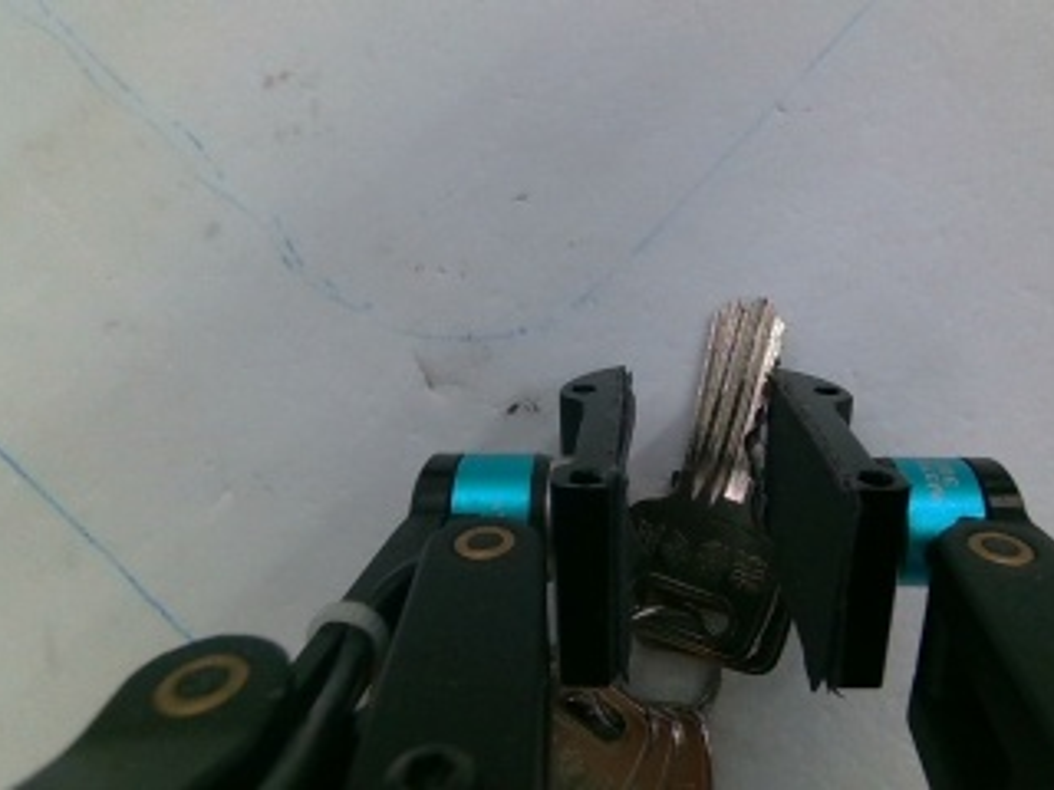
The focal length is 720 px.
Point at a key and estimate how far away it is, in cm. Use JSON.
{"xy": [732, 409], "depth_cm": 11.1}
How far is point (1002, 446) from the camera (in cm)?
11.2
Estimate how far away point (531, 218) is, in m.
0.11
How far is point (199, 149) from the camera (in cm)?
11.4
